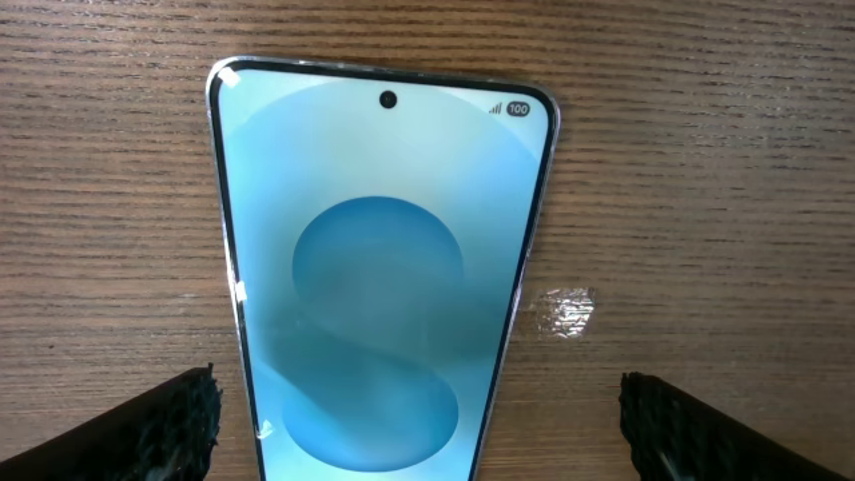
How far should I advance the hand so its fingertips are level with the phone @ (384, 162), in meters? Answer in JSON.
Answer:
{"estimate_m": 0.021}
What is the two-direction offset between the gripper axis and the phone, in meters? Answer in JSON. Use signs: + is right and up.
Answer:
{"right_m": -0.009, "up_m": 0.046}
